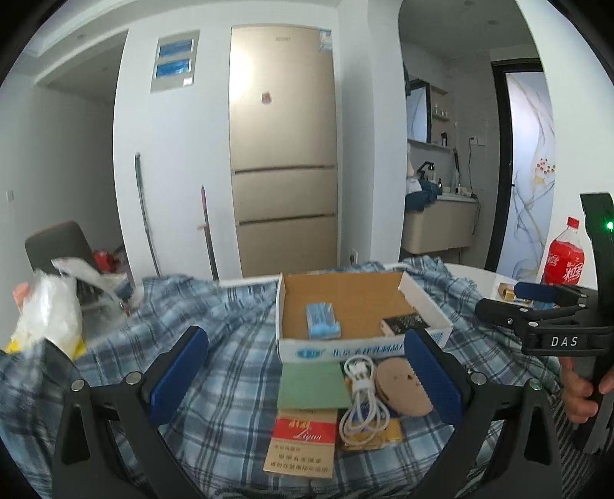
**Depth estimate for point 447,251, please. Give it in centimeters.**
Its depth is about 209.1 centimeters.

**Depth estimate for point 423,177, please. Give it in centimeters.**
Its depth is about 177.0 centimeters.

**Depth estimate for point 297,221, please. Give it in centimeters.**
Its depth is about 117.5 centimeters.

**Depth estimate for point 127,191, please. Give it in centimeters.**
Its depth is about 127.9 centimeters.

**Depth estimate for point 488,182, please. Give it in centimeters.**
Its depth is about 153.2 centimeters.

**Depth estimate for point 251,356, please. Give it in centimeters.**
Its depth is about 29.6 centimeters.

